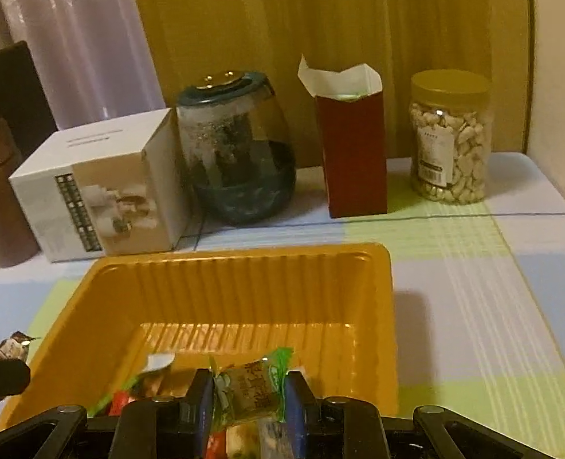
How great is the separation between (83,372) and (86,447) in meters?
0.283

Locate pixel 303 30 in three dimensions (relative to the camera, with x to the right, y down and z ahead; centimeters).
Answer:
(3.0, -24.4, 48.5)

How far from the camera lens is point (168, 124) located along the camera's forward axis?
1.603 ft

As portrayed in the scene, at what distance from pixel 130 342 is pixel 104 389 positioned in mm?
56

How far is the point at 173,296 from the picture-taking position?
1.223 ft

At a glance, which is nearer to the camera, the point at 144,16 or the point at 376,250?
the point at 376,250

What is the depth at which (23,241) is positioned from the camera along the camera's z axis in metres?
0.511

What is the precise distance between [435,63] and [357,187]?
0.209 metres

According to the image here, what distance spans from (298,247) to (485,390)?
184mm

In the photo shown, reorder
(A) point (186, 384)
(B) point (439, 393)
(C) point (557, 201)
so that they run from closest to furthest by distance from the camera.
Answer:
(B) point (439, 393), (A) point (186, 384), (C) point (557, 201)

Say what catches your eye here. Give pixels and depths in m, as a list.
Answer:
- green-ended wrapped snack (252,389): 0.135 m
- orange tray (380,306): 0.279 m

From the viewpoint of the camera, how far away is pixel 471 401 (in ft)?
0.890

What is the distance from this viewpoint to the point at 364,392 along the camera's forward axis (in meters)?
0.265

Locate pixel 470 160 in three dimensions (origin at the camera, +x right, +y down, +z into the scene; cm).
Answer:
(20.7, -8.0, 44.0)

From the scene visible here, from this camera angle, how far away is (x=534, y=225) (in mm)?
421

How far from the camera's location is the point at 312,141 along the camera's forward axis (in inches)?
22.10

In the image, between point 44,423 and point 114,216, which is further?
point 114,216

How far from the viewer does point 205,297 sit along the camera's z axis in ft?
1.207
